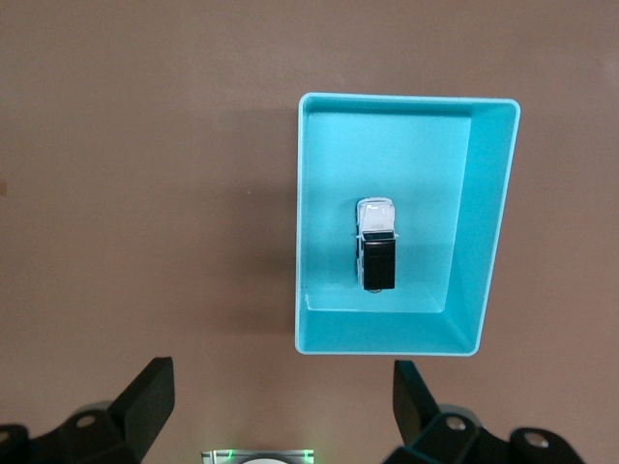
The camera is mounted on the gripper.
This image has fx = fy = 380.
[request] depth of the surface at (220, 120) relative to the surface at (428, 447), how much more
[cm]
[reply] 40.2 cm
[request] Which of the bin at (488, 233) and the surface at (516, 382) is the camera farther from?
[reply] The surface at (516, 382)
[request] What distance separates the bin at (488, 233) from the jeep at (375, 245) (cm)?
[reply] 13.8 cm
